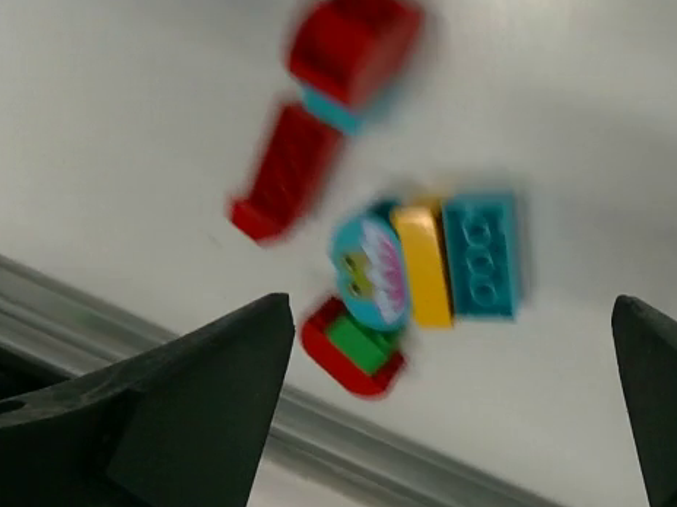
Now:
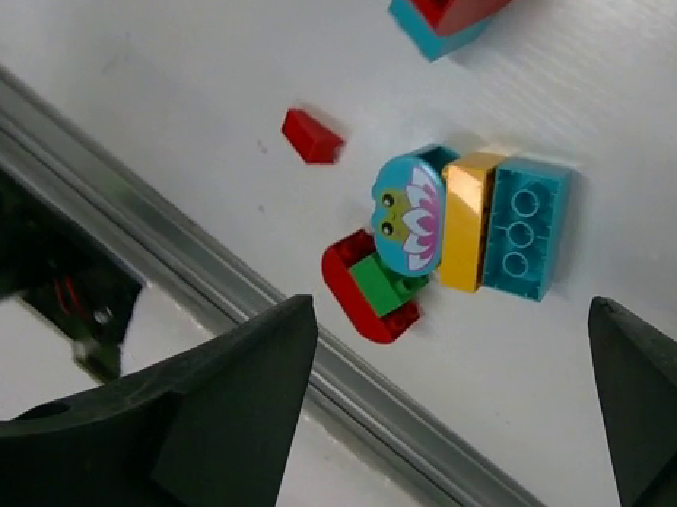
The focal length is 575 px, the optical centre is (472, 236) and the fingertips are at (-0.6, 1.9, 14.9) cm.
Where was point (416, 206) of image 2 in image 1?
[377, 263]
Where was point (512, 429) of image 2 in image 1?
[522, 446]
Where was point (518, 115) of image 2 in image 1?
[449, 154]
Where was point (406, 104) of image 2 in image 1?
[342, 172]
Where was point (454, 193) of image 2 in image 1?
[408, 240]
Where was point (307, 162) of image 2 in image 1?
[260, 244]
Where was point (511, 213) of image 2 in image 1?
[467, 247]
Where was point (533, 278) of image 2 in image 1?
[503, 302]
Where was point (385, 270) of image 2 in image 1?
[363, 329]
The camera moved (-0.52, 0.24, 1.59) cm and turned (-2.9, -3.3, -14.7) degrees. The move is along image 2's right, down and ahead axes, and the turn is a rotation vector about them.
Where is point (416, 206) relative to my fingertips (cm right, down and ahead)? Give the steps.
Match in image 1: (377, 263)
Lens distortion: small
With the camera's turn undone = (377, 263) rotated by (2.9, 3.3, 14.7) degrees = (410, 214)
Parallax in y = 214 - 206 = 8 px, too small to triangulate
Depth ≈ 28.1 cm
Right of the camera = (x - centre x) × depth / focal length = (416 - 472) × 28.1 / 575 = -2.7 cm
Down from the camera = (y - centre y) × depth / focal length = (206 - 236) × 28.1 / 575 = -1.5 cm
Offset = (right, down, depth) - fingertips = (-2.7, -1.5, 28.1) - (-0.6, 1.9, 14.9) = (-2.1, -3.4, 13.2) cm
Between the fingers? no
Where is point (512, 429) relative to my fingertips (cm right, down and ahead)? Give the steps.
Match in image 1: (522, 446)
Lens distortion: small
With the camera's turn undone = (522, 446) rotated by (2.9, 3.3, 14.7) degrees = (503, 425)
Parallax in x = 503 - 512 = -9 px, too small to triangulate
Depth ≈ 34.0 cm
Right of the camera = (x - centre x) × depth / focal length = (512 - 472) × 34.0 / 575 = 2.4 cm
Down from the camera = (y - centre y) × depth / focal length = (429 - 236) × 34.0 / 575 = 11.4 cm
Offset = (right, down, depth) - fingertips = (2.4, 11.4, 34.0) - (-0.6, 1.9, 14.9) = (3.0, 9.5, 19.1) cm
Between the fingers? no
